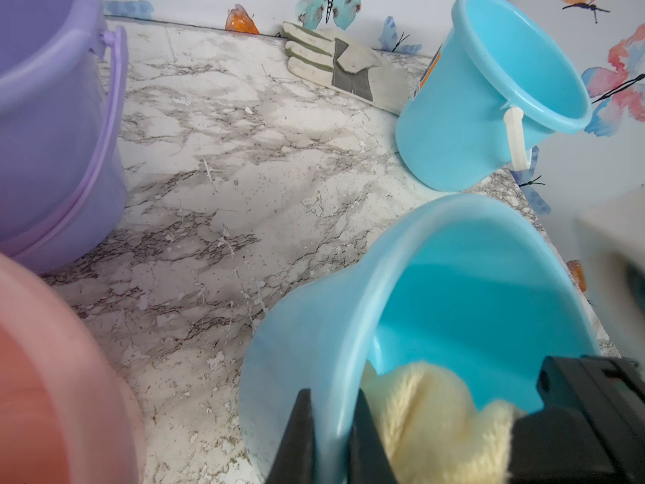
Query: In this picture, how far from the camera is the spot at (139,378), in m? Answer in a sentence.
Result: The depth is 0.229 m.
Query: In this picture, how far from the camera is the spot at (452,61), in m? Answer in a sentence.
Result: The depth is 0.321 m.
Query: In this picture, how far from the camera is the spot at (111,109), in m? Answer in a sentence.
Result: The depth is 0.154 m.
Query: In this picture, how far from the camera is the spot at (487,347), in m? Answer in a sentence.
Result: The depth is 0.176 m.
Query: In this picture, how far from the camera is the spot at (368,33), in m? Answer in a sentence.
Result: The depth is 0.572 m.
